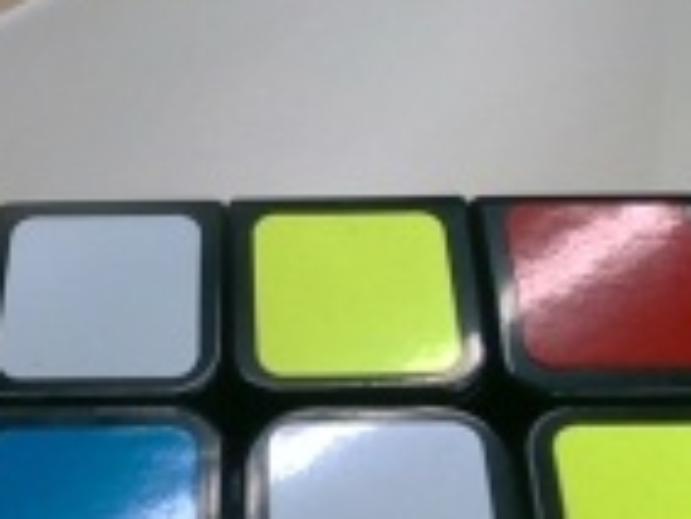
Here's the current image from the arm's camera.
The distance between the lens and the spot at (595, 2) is 24.3 cm.
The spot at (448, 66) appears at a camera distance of 24.0 cm.
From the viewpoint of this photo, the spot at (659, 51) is 25.2 cm away.
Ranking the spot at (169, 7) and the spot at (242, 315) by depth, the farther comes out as the spot at (169, 7).
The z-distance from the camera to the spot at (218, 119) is 20.1 cm.
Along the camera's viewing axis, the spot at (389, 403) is 8.5 cm out.
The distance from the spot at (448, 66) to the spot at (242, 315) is 16.1 cm.
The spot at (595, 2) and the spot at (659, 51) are 2.1 cm apart.
